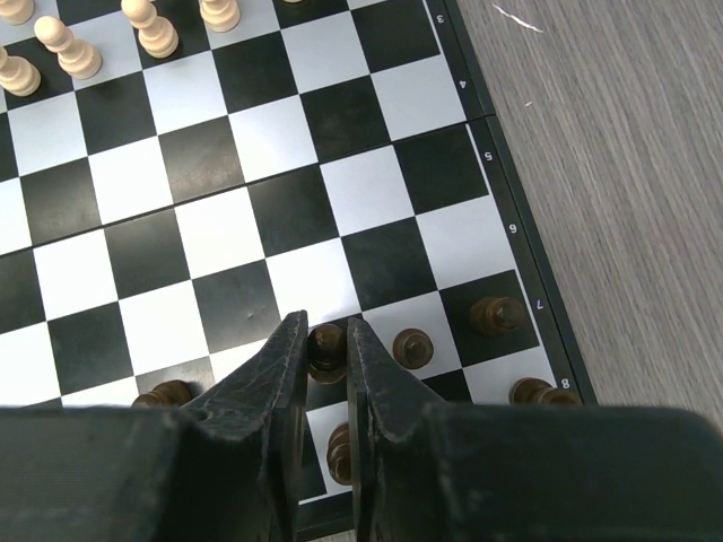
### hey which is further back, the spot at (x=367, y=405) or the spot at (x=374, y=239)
The spot at (x=374, y=239).

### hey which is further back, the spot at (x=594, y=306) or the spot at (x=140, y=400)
The spot at (x=594, y=306).

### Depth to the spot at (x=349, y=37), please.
21.2 cm.

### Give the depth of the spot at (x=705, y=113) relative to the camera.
22.3 cm.

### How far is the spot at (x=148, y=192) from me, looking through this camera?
20.2 cm.

